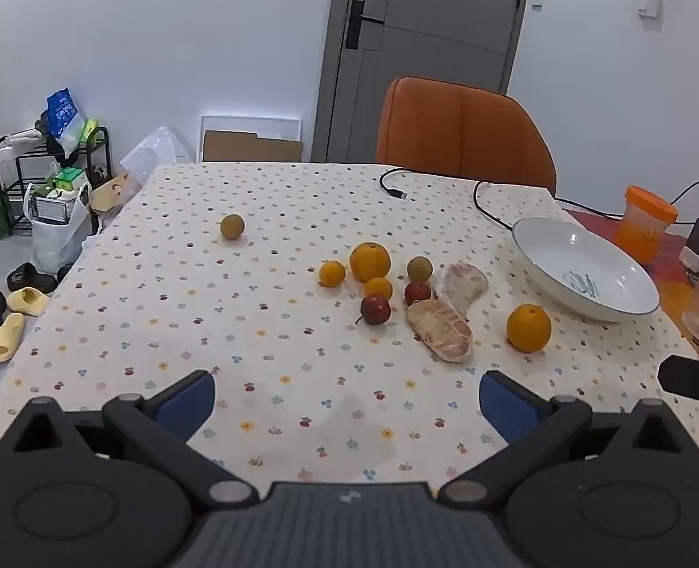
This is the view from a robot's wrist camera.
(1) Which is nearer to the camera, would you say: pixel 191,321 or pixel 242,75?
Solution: pixel 191,321
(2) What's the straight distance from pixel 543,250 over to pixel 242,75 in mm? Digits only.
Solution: 1562
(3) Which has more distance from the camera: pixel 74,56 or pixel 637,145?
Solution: pixel 74,56
